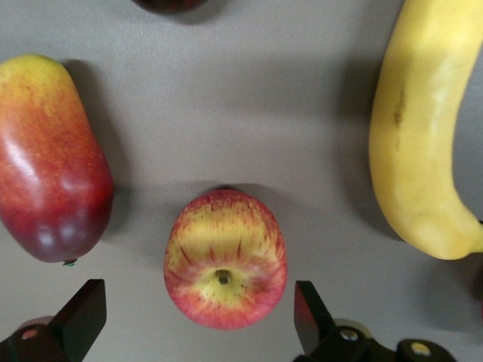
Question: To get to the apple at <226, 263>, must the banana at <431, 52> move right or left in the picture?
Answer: Left.

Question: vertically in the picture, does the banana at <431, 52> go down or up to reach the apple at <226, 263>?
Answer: Down.

